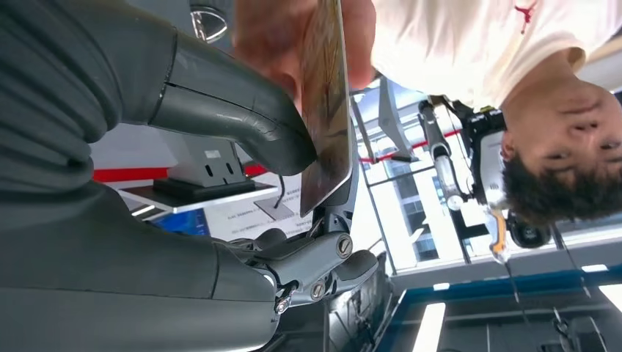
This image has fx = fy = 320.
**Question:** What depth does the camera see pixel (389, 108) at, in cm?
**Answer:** Roughly 360.9 cm.

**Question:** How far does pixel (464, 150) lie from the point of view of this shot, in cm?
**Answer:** Somewhere near 176.9 cm.

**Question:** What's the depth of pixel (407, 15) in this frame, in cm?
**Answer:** Maybe 55.5 cm.

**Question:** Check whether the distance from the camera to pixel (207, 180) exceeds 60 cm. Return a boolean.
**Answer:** true

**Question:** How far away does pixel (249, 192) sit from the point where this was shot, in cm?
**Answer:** I'd estimate 119.2 cm.

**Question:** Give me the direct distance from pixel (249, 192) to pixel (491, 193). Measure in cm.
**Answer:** roughly 121.7 cm

